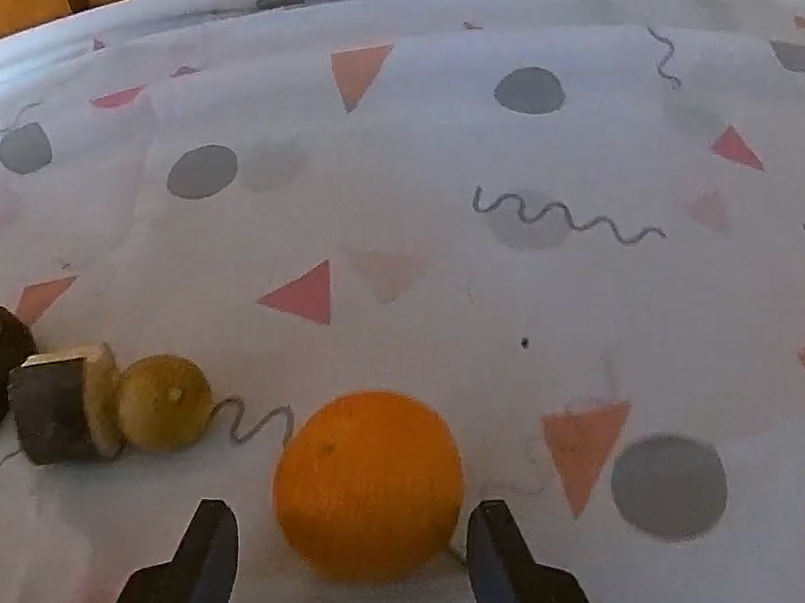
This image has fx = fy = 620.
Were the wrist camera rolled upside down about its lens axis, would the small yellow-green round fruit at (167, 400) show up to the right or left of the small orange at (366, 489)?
Right.

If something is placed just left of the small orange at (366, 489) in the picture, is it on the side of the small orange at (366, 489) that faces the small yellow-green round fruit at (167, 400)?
Yes.

